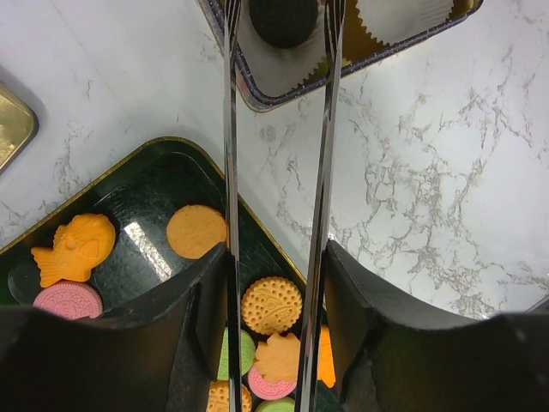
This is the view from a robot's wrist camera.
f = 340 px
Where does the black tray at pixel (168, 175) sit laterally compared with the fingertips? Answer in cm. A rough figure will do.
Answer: left by 8 cm
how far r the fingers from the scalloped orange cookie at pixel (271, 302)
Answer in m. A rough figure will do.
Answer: approx. 0.13 m
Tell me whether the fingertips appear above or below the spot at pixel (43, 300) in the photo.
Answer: above
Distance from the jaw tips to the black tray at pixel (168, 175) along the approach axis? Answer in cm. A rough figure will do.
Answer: approx. 9 cm
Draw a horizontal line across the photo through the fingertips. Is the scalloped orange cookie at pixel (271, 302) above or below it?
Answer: below
